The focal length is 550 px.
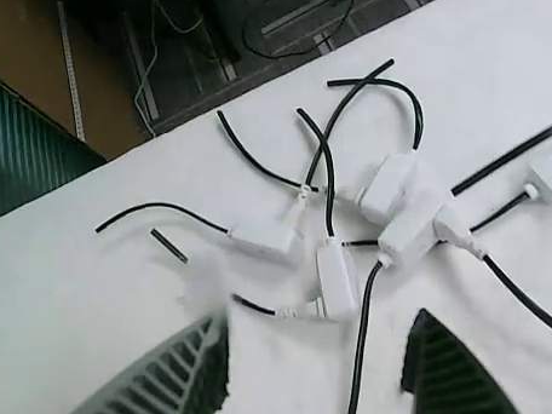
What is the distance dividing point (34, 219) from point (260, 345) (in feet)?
0.73

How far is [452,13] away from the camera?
41.2 cm

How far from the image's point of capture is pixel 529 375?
0.32 m

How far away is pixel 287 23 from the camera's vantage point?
1.40 metres

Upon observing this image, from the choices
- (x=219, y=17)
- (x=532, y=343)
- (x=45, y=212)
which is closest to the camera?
(x=532, y=343)

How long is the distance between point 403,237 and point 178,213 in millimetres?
170

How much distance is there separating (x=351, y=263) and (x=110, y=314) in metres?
0.18

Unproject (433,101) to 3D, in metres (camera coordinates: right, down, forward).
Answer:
(0.110, -0.074, 0.394)

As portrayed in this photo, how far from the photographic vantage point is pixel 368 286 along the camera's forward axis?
13.72 inches

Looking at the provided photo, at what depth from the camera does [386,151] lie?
391 millimetres

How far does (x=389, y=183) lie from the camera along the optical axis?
0.36 m

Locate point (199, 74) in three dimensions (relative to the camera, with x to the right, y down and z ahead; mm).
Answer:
(-198, -340, 1412)

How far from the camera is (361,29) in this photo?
1.34 meters

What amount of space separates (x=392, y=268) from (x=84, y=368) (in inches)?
9.09

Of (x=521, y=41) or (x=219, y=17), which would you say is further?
(x=219, y=17)

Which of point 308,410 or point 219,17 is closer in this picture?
point 308,410

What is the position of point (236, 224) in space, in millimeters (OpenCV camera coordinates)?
(-28, 12, 385)

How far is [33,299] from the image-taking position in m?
0.42

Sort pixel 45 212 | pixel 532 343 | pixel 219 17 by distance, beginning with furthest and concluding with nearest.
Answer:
1. pixel 219 17
2. pixel 45 212
3. pixel 532 343

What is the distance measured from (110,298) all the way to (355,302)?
0.613 ft

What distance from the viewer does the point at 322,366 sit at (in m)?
0.35

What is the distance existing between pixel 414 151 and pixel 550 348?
0.14m
